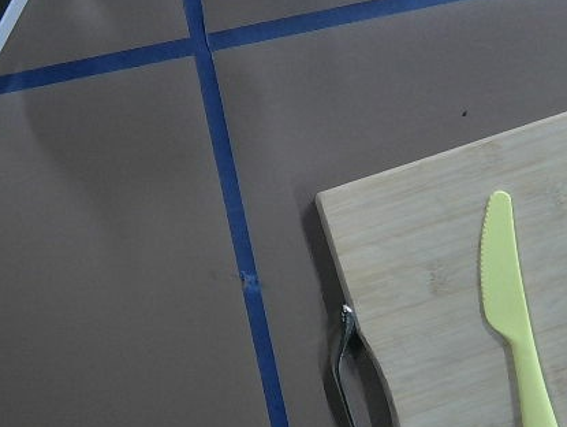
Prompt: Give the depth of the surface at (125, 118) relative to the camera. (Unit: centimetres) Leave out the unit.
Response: 35.5

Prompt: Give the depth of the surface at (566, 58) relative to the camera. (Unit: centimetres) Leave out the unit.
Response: 36.7

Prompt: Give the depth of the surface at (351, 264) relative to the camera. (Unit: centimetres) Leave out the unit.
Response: 35.0

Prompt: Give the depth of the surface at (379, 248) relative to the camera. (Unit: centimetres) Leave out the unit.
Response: 35.2

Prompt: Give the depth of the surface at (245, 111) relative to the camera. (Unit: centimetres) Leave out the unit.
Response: 35.9

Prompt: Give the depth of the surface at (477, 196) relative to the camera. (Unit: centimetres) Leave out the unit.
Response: 35.4

